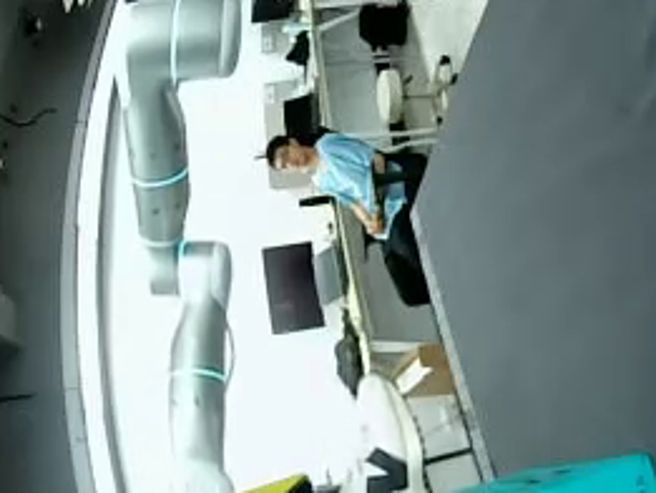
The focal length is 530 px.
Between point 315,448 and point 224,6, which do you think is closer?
point 224,6

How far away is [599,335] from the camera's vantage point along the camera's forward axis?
21.68 inches

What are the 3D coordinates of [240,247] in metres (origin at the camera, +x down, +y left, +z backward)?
(0.003, 0.631, -3.752)

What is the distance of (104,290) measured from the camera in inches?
143.96

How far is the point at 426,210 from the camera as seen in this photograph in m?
1.214

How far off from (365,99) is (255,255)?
1.502 m

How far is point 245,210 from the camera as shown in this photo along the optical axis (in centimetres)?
388.4

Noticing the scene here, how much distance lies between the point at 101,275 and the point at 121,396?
87.3 centimetres

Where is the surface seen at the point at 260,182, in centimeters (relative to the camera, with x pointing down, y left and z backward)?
(-47.4, 52.4, -397.3)

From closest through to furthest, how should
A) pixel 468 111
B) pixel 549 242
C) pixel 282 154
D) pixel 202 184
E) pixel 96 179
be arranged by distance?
pixel 549 242 < pixel 468 111 < pixel 282 154 < pixel 96 179 < pixel 202 184

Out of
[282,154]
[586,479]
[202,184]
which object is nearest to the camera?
[586,479]

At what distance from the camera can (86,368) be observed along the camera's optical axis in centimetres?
305.4

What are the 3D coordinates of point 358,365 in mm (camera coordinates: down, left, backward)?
(693, -163, -3066)

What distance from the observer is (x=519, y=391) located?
0.814 metres

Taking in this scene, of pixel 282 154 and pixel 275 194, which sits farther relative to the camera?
pixel 275 194

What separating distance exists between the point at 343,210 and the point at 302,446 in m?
1.493

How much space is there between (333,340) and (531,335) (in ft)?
9.163

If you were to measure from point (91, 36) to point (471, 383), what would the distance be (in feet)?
14.396

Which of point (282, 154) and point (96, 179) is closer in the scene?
point (282, 154)

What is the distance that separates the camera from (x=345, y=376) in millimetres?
3126

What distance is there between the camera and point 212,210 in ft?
12.762

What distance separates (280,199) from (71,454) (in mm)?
2268

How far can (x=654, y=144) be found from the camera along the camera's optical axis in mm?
413
